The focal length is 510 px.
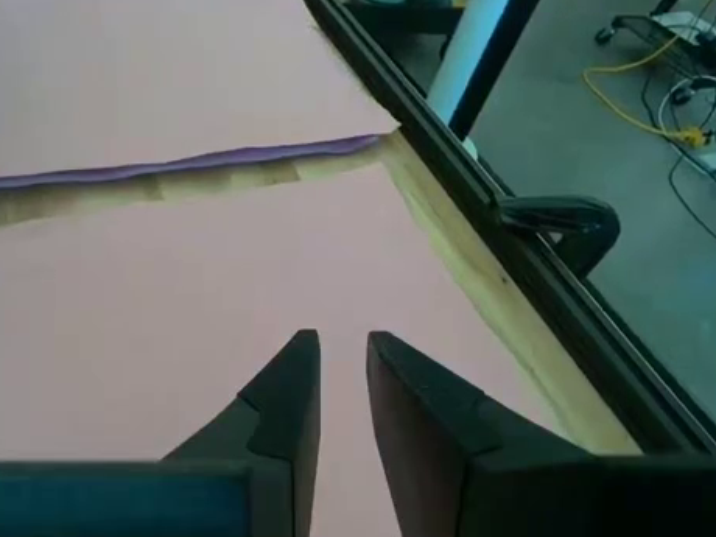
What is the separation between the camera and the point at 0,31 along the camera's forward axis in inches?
12.99

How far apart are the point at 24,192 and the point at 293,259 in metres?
0.153

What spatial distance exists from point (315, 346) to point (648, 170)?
7.778 ft

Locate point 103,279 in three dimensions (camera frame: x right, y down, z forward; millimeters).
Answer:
(-126, 5, 239)

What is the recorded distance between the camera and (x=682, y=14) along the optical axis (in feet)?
9.328

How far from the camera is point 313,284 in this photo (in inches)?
10.62

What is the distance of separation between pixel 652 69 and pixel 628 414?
9.899 feet

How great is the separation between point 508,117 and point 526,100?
202 mm

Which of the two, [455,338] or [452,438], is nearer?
[452,438]

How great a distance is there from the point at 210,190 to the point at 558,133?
211.7cm

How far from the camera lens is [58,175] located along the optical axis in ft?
0.878

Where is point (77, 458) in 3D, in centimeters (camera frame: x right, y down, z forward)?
(-11.4, 7.7, 19.2)

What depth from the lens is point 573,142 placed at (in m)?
2.137

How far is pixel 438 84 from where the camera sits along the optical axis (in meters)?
1.596

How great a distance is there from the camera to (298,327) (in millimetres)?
251

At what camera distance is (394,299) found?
10.88 inches

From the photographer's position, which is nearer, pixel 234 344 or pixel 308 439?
pixel 308 439

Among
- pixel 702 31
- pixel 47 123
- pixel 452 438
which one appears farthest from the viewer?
pixel 702 31

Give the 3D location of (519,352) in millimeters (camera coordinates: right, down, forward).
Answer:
(84, 44, 277)

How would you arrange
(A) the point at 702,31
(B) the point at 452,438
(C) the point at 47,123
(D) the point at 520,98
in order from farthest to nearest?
(A) the point at 702,31
(D) the point at 520,98
(C) the point at 47,123
(B) the point at 452,438

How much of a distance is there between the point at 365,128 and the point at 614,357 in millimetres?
209

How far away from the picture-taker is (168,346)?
22.6 centimetres

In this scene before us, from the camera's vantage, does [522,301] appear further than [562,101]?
No
